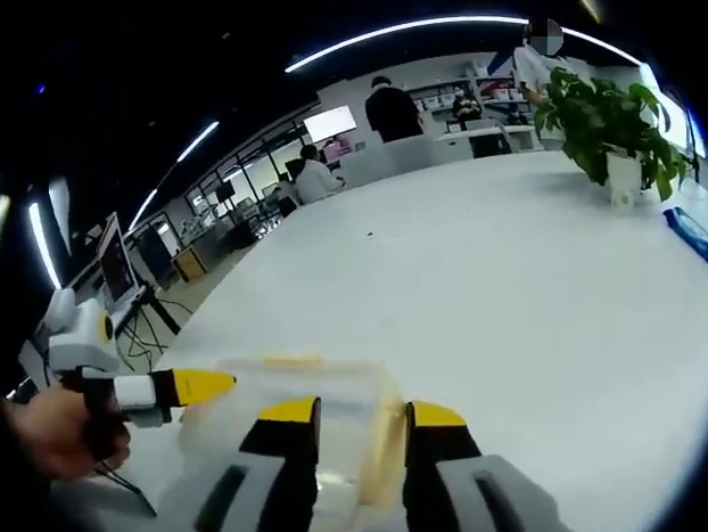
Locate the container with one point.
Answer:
(348, 417)

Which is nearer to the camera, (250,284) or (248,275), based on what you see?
(250,284)

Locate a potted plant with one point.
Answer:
(608, 124)

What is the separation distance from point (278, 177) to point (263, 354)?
17.274 feet

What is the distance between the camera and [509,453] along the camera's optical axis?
3.90 inches

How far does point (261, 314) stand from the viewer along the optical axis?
15.47 inches

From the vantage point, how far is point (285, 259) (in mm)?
593

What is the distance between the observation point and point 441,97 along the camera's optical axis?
3.45 meters

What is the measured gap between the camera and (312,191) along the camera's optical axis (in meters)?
2.36

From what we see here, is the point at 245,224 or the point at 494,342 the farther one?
the point at 245,224

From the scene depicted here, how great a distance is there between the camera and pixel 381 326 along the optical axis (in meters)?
0.27

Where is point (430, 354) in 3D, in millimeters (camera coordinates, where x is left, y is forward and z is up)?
(-72, 206, -83)

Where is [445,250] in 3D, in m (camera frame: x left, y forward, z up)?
(-0.140, 0.349, 0.026)

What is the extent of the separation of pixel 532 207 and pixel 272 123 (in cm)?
566.0

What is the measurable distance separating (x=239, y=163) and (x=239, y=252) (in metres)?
2.33

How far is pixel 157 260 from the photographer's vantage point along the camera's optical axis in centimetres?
418.8

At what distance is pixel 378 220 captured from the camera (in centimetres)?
57.5

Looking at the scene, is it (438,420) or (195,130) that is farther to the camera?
(195,130)

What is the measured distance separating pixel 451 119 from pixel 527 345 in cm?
479.8
